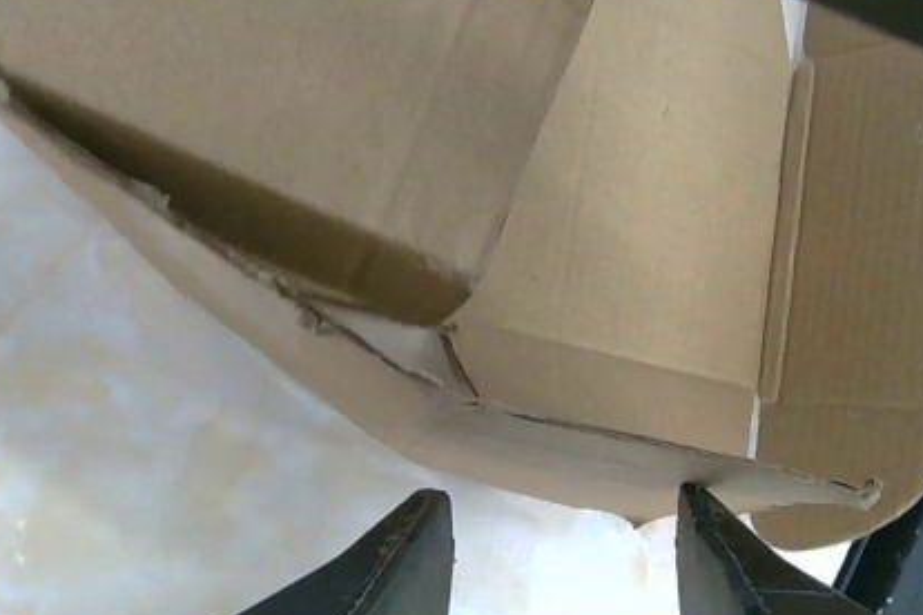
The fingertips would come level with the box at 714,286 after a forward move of 0.103 m.
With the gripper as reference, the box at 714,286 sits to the right.
